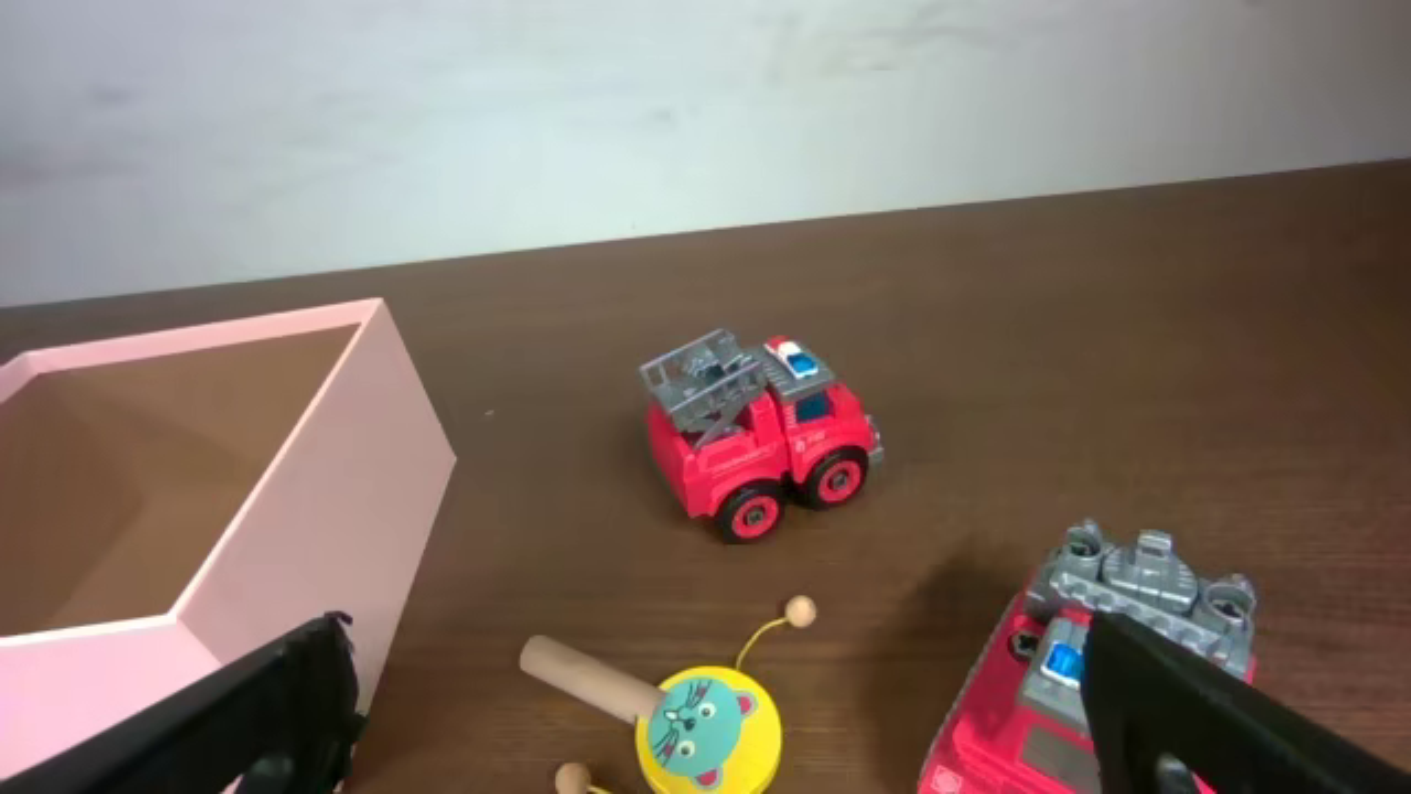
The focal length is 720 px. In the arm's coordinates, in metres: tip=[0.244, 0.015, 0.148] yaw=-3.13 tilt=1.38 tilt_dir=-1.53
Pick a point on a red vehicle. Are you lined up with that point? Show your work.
Red vehicle: at (761, 431)
Going straight down, the gripper lands: below the image
Error right in the image ≈ 0.010 m
Error up in the image ≈ 0.179 m
Image right, in the arm's axes = (cos(yaw), sin(yaw)) = (cos(-3.13), sin(-3.13)) = (-1.000, -0.012)
Image up, in the arm's axes = (-sin(yaw), cos(yaw)) = (0.012, -1.000)
Move = error right × image right + error up × image up = 0.010 × (-1.000, -0.012) + 0.179 × (0.012, -1.000) = (-0.008, -0.179) m
New position = tip + move = (0.244, 0.015) + (-0.008, -0.179) = (0.236, -0.164) m
Distance to move = √((-0.008)² + (-0.179)²) = 0.179 m
Lined up (within 0.02 m)? 0.179 ≥ 0.02, so no
